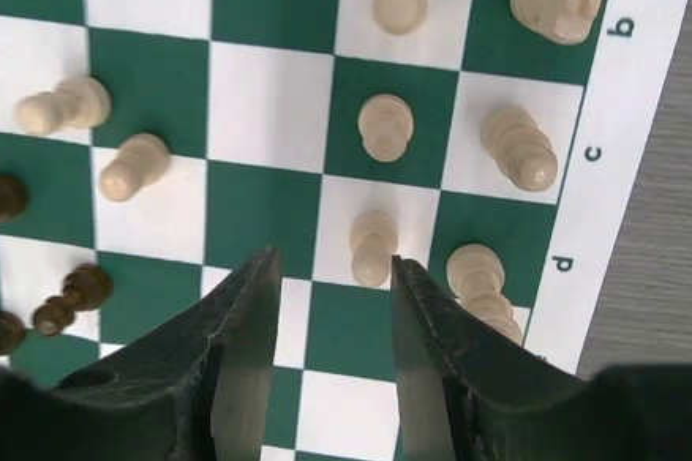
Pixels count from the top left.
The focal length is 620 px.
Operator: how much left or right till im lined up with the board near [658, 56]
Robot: Right 0.091 meters
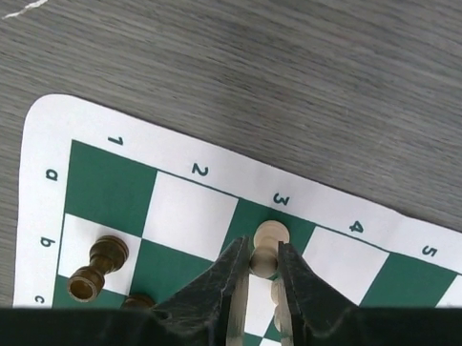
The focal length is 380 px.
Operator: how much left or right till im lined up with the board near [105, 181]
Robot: Left 0.069 meters
